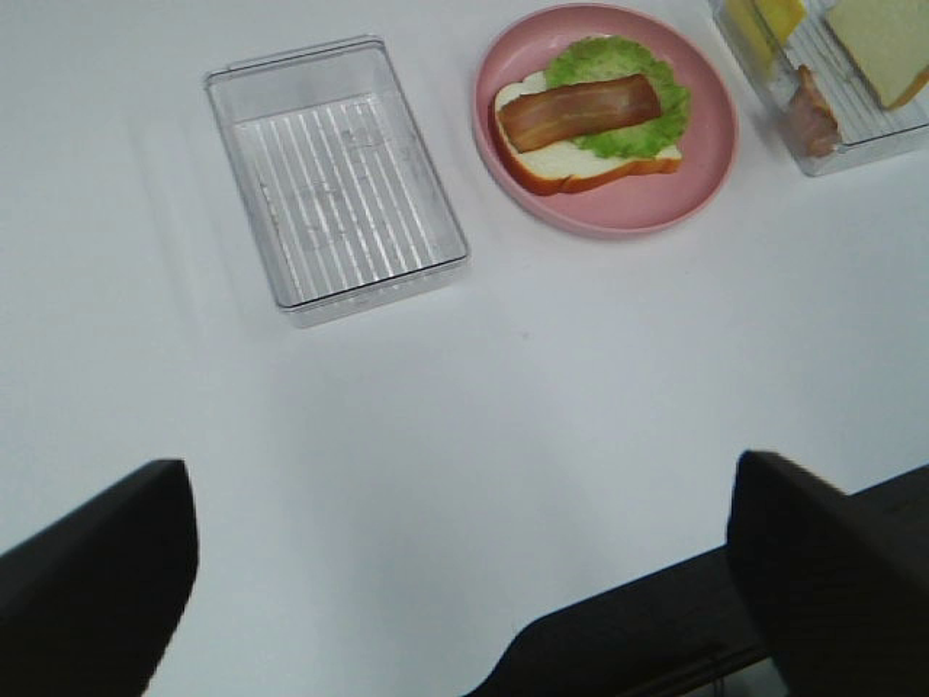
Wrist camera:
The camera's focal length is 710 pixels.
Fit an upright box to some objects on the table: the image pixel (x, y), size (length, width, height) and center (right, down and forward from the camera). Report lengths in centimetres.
clear plastic tray: [349, 209], [18.9, 13.9, 4.9], [-8.6, -11.9, 50.6] cm
pink plate: [632, 205], [20.1, 20.0, 3.0], [10.8, -18.3, 56.2] cm

